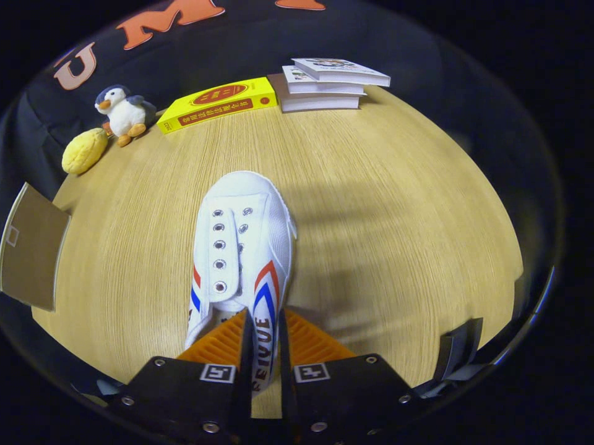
The plush penguin @ <125, 114> is less than 0.1m from camera, true? Return JSON.
Answer:
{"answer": false}
In this image, is the yellow box @ <217, 103> over 0.2m away from the camera? Return JSON.
Answer:
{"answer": true}
Depth estimate for the wooden table @ <388, 204>, please. Answer in meters. Return JSON.
Answer:
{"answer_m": 0.225}
How far is it from the plush penguin @ <125, 114> over to the yellow box @ <217, 103>? Answer in meters. Return JSON.
Answer:
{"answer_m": 0.273}
How far is the spot at pixel <120, 107> from me, looking through this camera? Answer in meters. Return JSON.
Answer:
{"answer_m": 0.280}
Camera distance of the white canvas shoe @ <241, 246>? Answer in meters. Return JSON.
Answer:
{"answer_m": 0.155}
how much further is the spot at pixel <258, 79> than the spot at pixel <237, 225> from the cam
Answer in meters. Return JSON.
Answer:
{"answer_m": 0.220}
